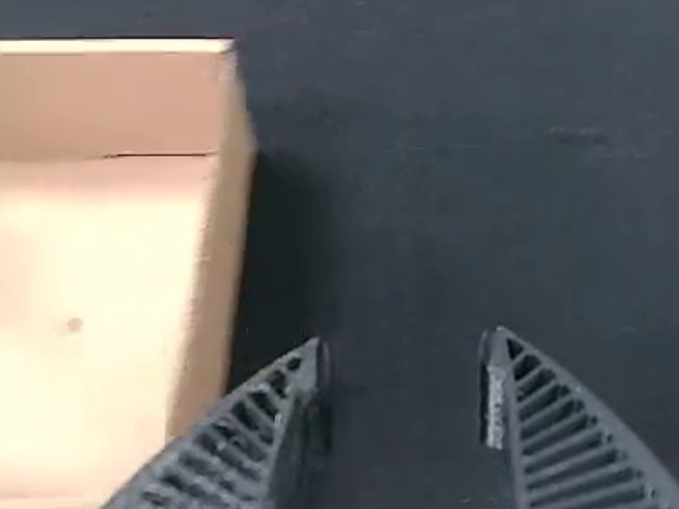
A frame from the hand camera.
Of the surface at x=250, y=479 and the surface at x=207, y=50, which one is farther from the camera? It's the surface at x=207, y=50.
Of the surface at x=627, y=506 and the surface at x=392, y=267, which one is farther from the camera? It's the surface at x=392, y=267.
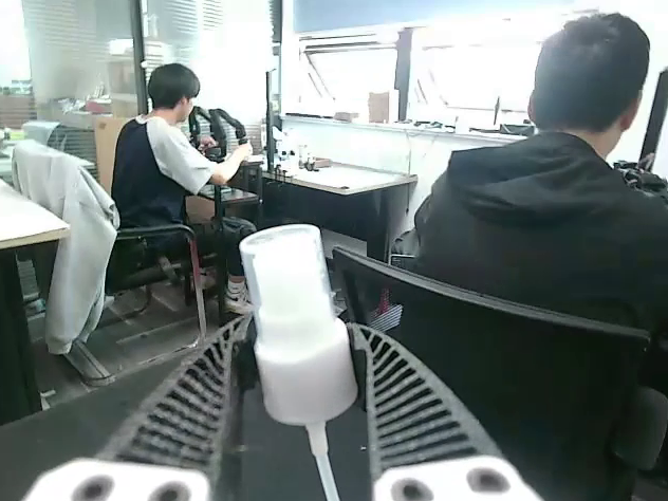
Of the surface at x=254, y=465 and the surface at x=186, y=32, which one is farther from the camera? It's the surface at x=186, y=32.
Of the surface at x=451, y=103 and the surface at x=516, y=342, which one is farther from the camera? It's the surface at x=451, y=103.
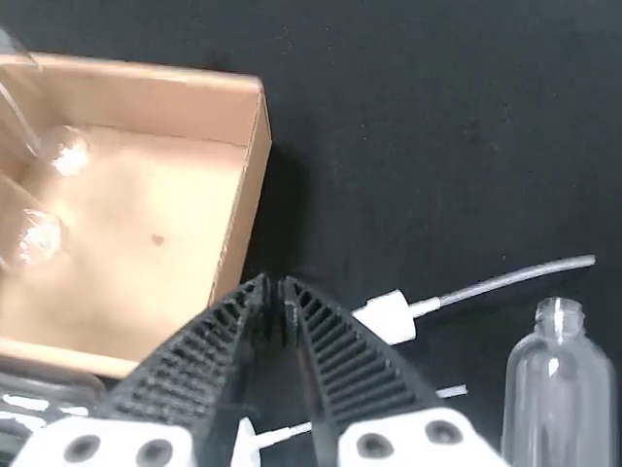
Of the surface at x=397, y=70 and the surface at x=244, y=328, which one is farther from the camera? It's the surface at x=397, y=70.
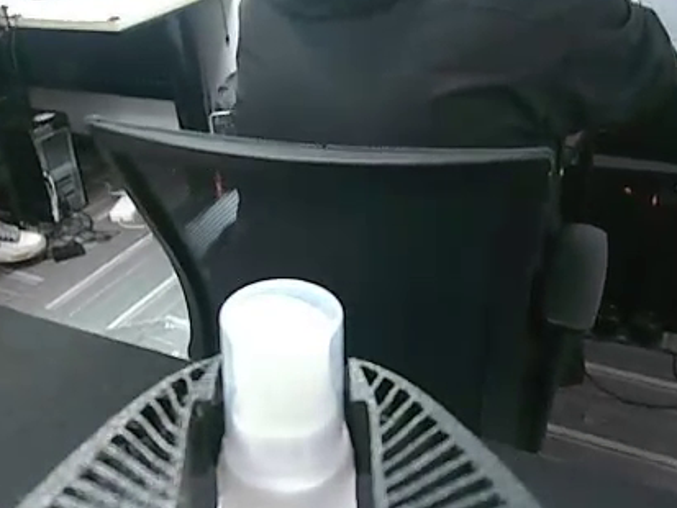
Of the surface at x=20, y=187 and the surface at x=599, y=289, which one is farther from the camera? It's the surface at x=20, y=187.
